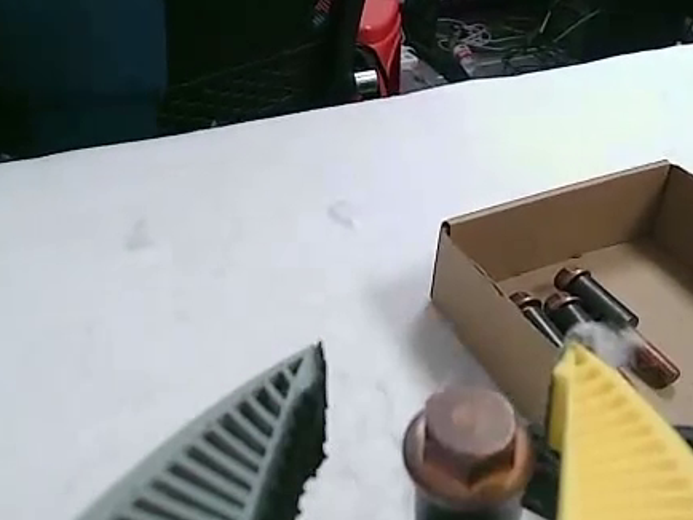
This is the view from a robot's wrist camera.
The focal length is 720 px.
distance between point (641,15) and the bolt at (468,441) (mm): 1984
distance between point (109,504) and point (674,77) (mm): 628
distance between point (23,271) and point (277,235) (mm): 135
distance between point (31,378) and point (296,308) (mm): 125
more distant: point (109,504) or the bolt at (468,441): bolt at (468,441)
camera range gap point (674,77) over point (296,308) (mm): 232
